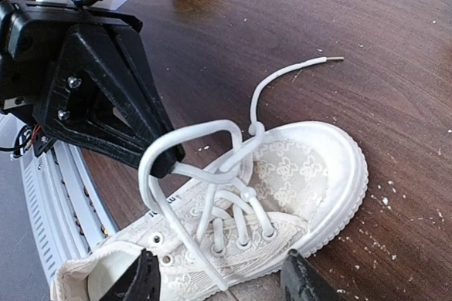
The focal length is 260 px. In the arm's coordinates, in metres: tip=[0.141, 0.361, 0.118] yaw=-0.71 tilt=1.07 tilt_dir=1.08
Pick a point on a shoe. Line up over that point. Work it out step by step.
Shoe: at (287, 188)
Going straight down, the gripper lands at: (258, 269)
Gap right in the picture ≈ 0.022 m
Gap up in the picture ≈ 0.053 m
Picture right, in the arm's axes = (cos(yaw), sin(yaw)) = (cos(-0.71), sin(-0.71)) = (0.758, -0.652)
Picture up, in the arm's axes = (-sin(yaw), cos(yaw)) = (0.652, 0.758)
Move = gap right × picture right + gap up × picture up = 0.022 × (0.758, -0.652) + 0.053 × (0.652, 0.758) = (0.051, 0.026) m
New position = tip + move = (0.141, 0.361) + (0.051, 0.026) = (0.192, 0.387) m
Length of the move = √(0.051² + 0.026²) = 0.057 m
Lined up before moving (within 0.02 m)? 0.057 ≥ 0.02, so no
